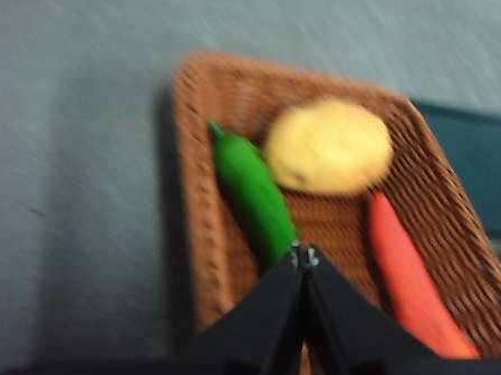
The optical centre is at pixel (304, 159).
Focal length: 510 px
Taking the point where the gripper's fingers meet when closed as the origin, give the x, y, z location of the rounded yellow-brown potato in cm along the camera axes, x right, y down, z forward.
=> (1.4, -3.3, 18.7)
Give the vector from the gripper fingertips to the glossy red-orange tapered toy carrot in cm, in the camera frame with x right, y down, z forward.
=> (6.7, 4.9, 17.8)
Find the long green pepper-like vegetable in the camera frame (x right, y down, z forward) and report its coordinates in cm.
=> (-3.0, 2.2, 30.1)
